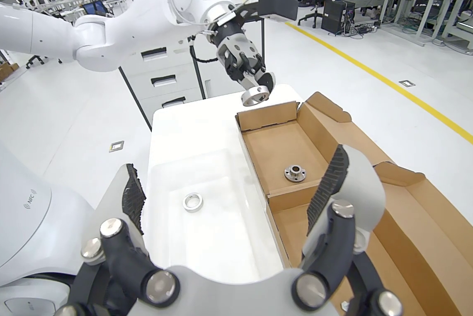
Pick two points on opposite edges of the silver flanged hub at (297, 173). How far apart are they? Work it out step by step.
Actual size ≈ 5.6 cm
Opposite edges: (284, 173), (305, 173)
Size in pixels = 305 − 284 = 21 px
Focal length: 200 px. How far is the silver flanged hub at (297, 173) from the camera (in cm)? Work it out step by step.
Depth = focal length × actual size ÷ size in pixels = 200 × 5.6 ÷ 21 = 53.3 cm
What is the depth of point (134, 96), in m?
1.088
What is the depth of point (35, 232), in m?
0.337
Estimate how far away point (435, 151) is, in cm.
136.5
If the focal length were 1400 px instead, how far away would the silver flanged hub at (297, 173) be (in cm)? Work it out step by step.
Depth = focal length × actual size ÷ size in pixels = 1400 × 5.6 ÷ 21 = 373.3 cm
